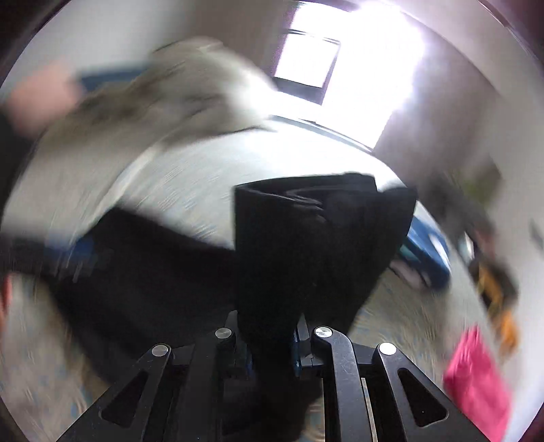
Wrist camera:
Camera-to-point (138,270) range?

The distance from the camera to point (138,270) is 7.5 inches.

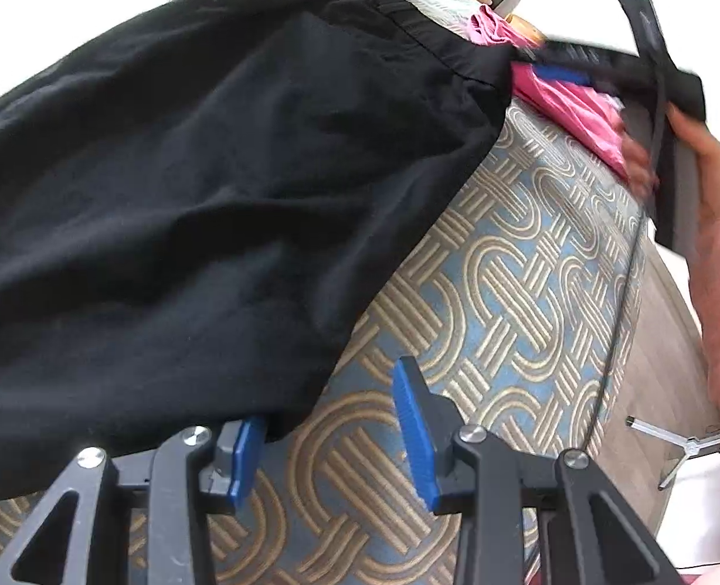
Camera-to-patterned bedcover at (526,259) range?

The distance from the camera to the patterned bedcover at (526,259) is 8.7 inches.

